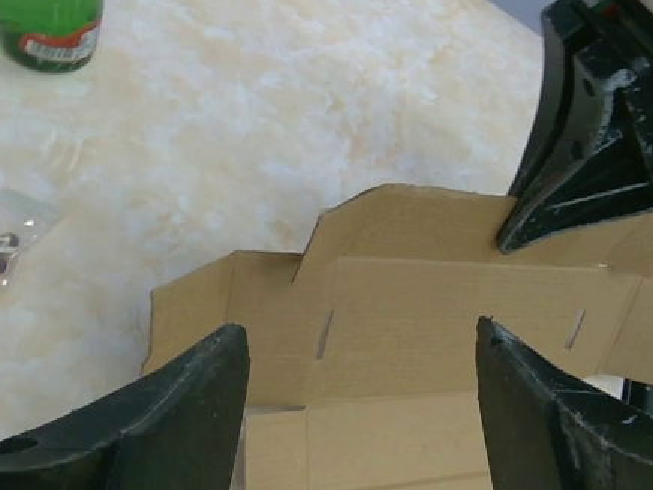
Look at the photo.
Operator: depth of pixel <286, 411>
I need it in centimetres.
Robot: 32.0 cm
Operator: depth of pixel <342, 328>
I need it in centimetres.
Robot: 30.4 cm
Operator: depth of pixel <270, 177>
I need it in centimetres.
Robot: 41.7 cm
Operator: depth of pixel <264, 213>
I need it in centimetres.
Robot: 40.0 cm
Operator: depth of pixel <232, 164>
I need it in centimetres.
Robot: 41.3 cm
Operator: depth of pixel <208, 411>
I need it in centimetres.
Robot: 11.2 cm
